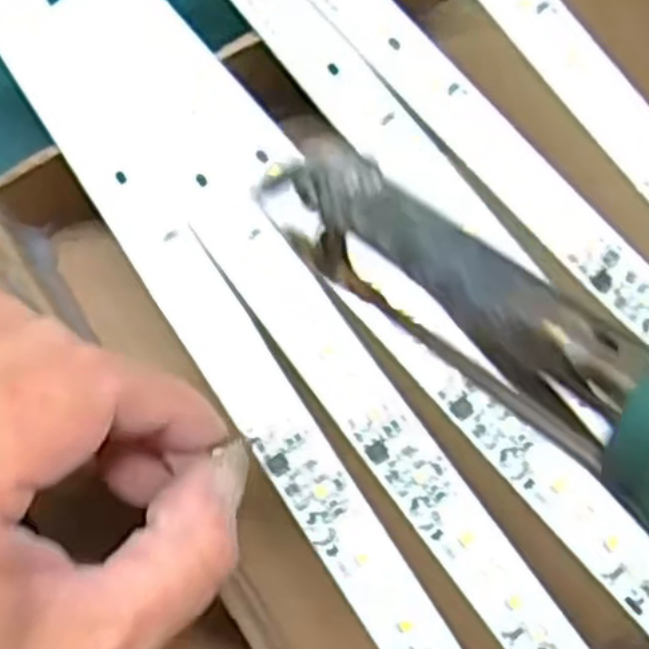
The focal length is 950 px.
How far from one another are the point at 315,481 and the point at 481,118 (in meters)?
0.107

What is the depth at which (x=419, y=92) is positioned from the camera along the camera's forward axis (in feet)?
0.874

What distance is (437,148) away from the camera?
263 millimetres

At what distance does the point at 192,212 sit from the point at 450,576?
0.115m

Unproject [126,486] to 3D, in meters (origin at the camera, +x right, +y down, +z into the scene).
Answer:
(-0.045, 0.037, 0.212)

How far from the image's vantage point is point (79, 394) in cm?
17.7

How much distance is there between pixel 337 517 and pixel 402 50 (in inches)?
4.94

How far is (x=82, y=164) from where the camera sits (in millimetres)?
253

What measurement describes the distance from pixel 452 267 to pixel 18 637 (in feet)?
0.337

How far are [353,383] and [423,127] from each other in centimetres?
7.1

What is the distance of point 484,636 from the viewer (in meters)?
0.234

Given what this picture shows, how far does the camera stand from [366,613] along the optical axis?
23.3 cm

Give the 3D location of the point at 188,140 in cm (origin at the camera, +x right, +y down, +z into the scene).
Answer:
(-3.5, -4.6, 25.8)

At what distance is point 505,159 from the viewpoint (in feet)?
0.868

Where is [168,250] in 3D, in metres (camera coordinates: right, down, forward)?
(-0.040, -0.018, 0.249)

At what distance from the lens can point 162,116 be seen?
0.259 m

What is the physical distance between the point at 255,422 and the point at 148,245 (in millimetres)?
53

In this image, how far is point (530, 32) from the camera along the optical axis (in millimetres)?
274
